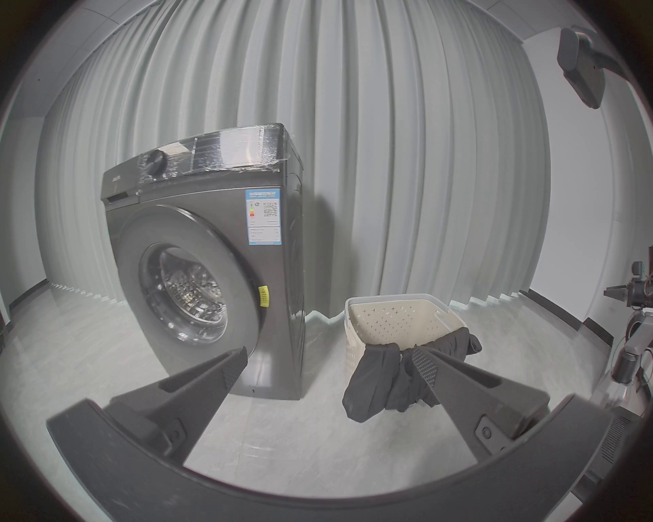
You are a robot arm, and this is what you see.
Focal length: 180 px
<question>Identify whichever of the spot at pixel (485, 221) and the clothes seen at (381, 381) lies farther from the camera.</question>
<answer>the spot at pixel (485, 221)</answer>
<question>The spot at pixel (205, 117) — depth?</question>
<answer>66.5 centimetres</answer>
<question>What's the depth of the spot at pixel (428, 272) in this frame?</question>
<answer>100.3 centimetres</answer>
<question>Looking at this photo, what's the depth of the spot at pixel (399, 258)?</question>
<answer>97.7 centimetres</answer>
<question>What's the camera's distance to the spot at pixel (412, 211)?</question>
<answer>86.9 centimetres</answer>
<question>What's the range from the camera to the spot at pixel (312, 312)?</question>
<answer>108.4 centimetres</answer>
<question>Give the depth of the spot at pixel (210, 308) relative to the camera.</question>
<answer>47.3 centimetres</answer>
